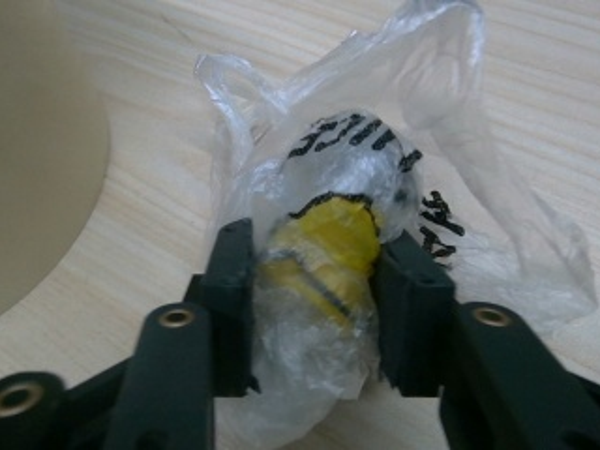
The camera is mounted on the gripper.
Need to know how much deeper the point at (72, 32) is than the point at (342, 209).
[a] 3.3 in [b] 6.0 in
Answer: [a]
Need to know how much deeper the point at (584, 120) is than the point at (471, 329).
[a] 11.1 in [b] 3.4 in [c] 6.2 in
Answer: [b]
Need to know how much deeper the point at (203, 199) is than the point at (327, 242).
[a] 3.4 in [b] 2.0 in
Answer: [b]
